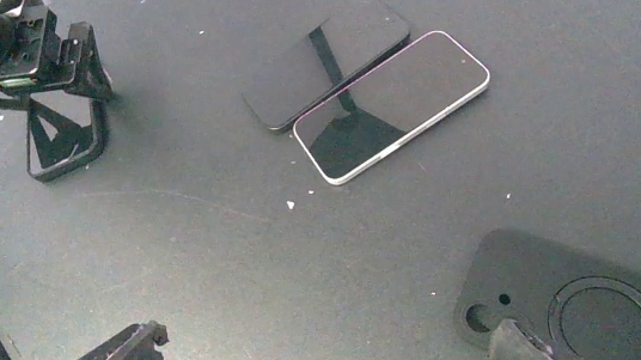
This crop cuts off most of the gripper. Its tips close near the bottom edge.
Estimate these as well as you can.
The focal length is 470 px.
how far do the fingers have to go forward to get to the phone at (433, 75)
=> 11.5 inches.
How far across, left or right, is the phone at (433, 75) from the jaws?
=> Right 3.3 inches.
